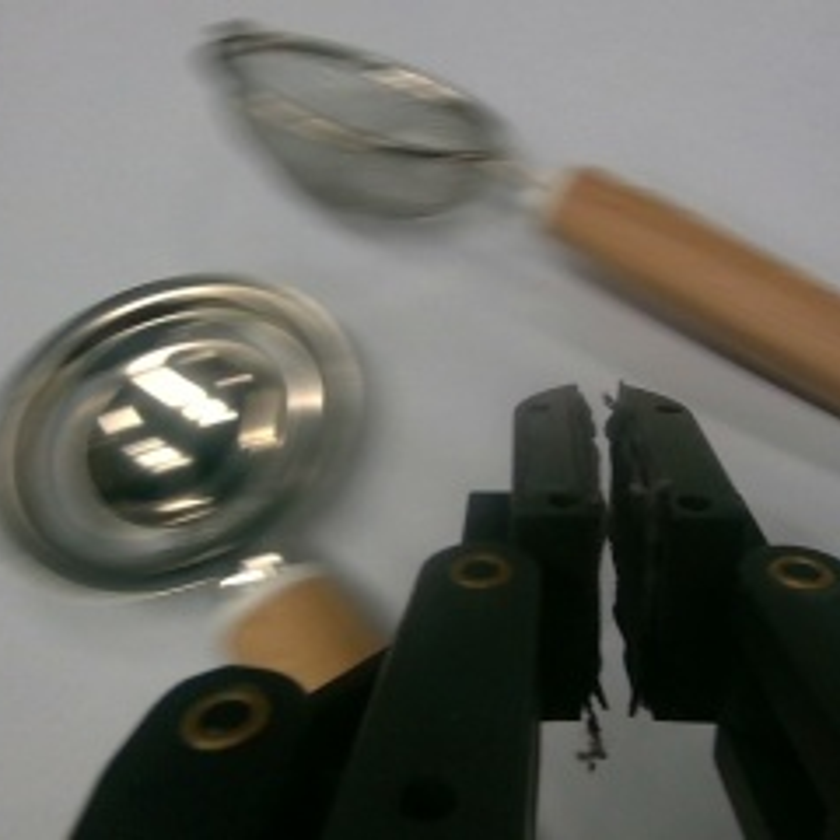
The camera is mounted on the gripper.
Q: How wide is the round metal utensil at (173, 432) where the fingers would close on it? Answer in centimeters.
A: about 7.5 cm
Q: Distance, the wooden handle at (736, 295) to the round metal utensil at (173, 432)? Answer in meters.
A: about 0.115 m
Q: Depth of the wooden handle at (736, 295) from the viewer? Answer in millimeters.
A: about 146 mm
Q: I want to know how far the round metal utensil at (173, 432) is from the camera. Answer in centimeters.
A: about 15.3 cm
